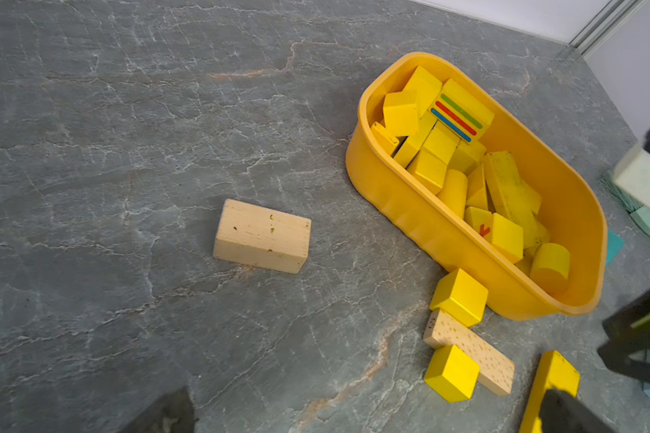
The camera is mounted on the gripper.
To bring the yellow cylinder at [455, 181] and the gripper together by moving only the yellow cylinder at [455, 181], which way should it go in the camera view: right or left?
left
As the camera sees it, are both 'the gripper isn't left of the yellow cube at [459, 296]' and 'the yellow cube at [459, 296] isn't right of the gripper' true?
no
To centre the yellow cube at [459, 296] in the next shot, should the wrist yaw right or left?
right
